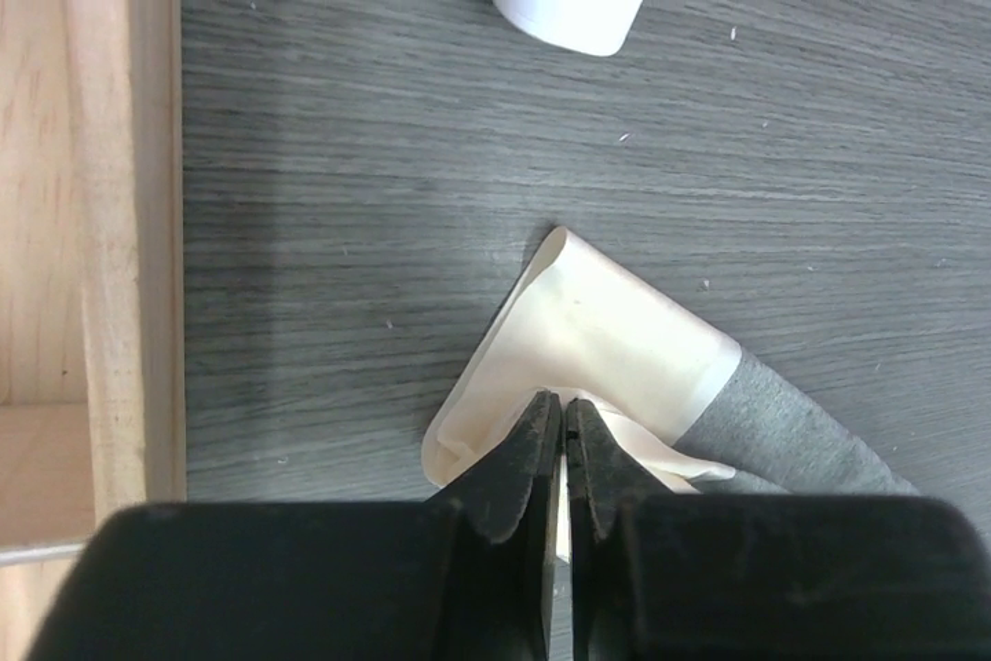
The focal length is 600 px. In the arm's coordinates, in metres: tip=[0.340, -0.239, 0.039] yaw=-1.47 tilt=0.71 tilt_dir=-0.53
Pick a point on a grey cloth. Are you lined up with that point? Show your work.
Grey cloth: at (765, 433)
Where the gripper would land if lowered vertically: (526, 376)
Offset right in the picture ≈ 0.091 m
Offset up in the picture ≈ -0.036 m
Picture right, in the arm's axes = (cos(yaw), sin(yaw)) = (cos(-1.47), sin(-1.47)) = (0.101, -0.995)
Picture up, in the arm's axes = (-sin(yaw), cos(yaw)) = (0.995, 0.101)
Move = offset right × picture right + offset up × picture up = 0.091 × (0.101, -0.995) + (-0.036) × (0.995, 0.101) = (-0.027, -0.094) m
Goal = tip + move = (0.340, -0.239) + (-0.027, -0.094) = (0.313, -0.333) m
Distance to move = √((-0.027)² + (-0.094)²) = 0.098 m
Lined up (within 0.02 m)? 0.098 ≥ 0.02, so no
